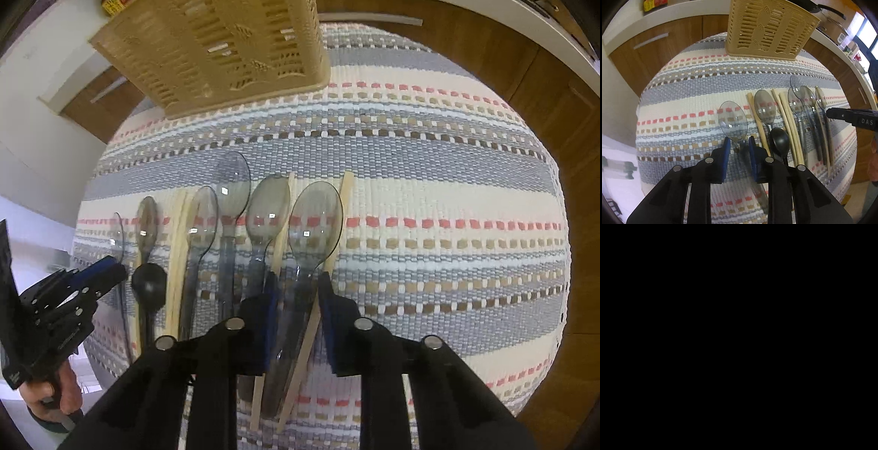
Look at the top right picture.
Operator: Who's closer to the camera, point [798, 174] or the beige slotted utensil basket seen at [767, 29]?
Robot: Should be point [798, 174].
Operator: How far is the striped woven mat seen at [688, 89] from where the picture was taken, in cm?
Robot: I'd estimate 15.0 cm.
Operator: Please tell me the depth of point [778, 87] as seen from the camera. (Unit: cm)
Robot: It's about 18.1 cm away.
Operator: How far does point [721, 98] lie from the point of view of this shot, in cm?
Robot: It's 15.2 cm away.
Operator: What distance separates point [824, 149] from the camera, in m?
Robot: I'd say 0.145 m.
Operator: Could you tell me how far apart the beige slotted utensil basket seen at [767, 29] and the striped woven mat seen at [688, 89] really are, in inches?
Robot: Just about 6.8 in.
